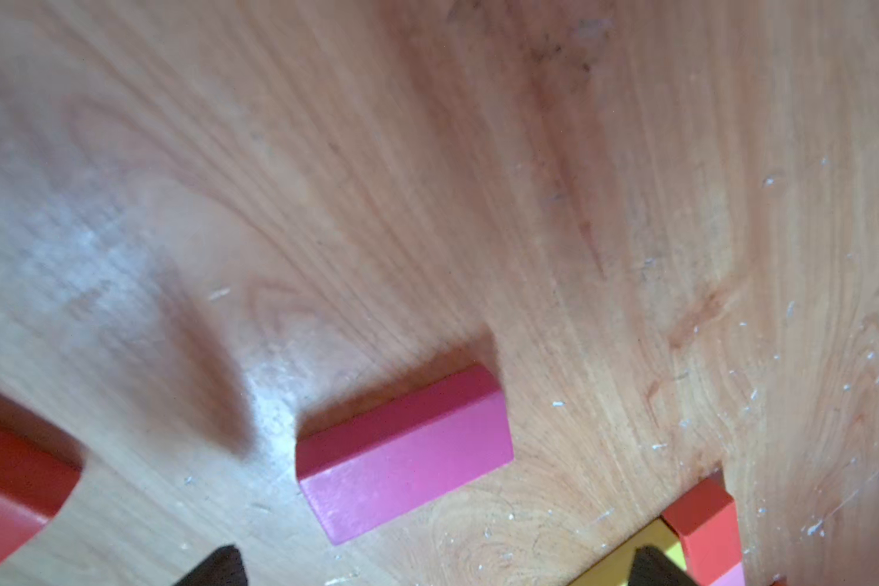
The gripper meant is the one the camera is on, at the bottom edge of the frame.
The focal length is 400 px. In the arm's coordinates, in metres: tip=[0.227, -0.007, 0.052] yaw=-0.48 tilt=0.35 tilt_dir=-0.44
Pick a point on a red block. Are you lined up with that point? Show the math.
Red block: at (701, 516)
Where the gripper would land: (406, 491)
Error right in the image ≈ 0.144 m
Error up in the image ≈ -0.066 m
Image right, in the arm's axes = (cos(yaw), sin(yaw)) = (cos(-0.48), sin(-0.48)) = (0.887, -0.462)
Image up, in the arm's axes = (-sin(yaw), cos(yaw)) = (0.462, 0.887)
Move = error right × image right + error up × image up = 0.144 × (0.887, -0.462) + (-0.066) × (0.462, 0.887) = (0.097, -0.125) m
New position = tip + move = (0.227, -0.007) + (0.097, -0.125) = (0.324, -0.132) m
Distance to move = √(0.097² + (-0.125)²) = 0.158 m
Lined up (within 0.02 m)? 0.158 ≥ 0.02, so no
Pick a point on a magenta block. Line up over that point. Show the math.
Magenta block: at (375, 466)
Where the gripper would land: (406, 491)
Error right in the image ≈ -0.008 m
Error up in the image ≈ 0.011 m
Image right, in the arm's axes = (cos(yaw), sin(yaw)) = (cos(-0.48), sin(-0.48)) = (0.887, -0.462)
Image up, in the arm's axes = (-sin(yaw), cos(yaw)) = (0.462, 0.887)
Move = error right × image right + error up × image up = -0.008 × (0.887, -0.462) + 0.011 × (0.462, 0.887) = (-0.002, 0.013) m
New position = tip + move = (0.227, -0.007) + (-0.002, 0.013) = (0.225, 0.006) m
Distance to move = √((-0.002)² + 0.013²) = 0.013 m
Lined up before moving (within 0.02 m)? 0.013 < 0.02, so yes
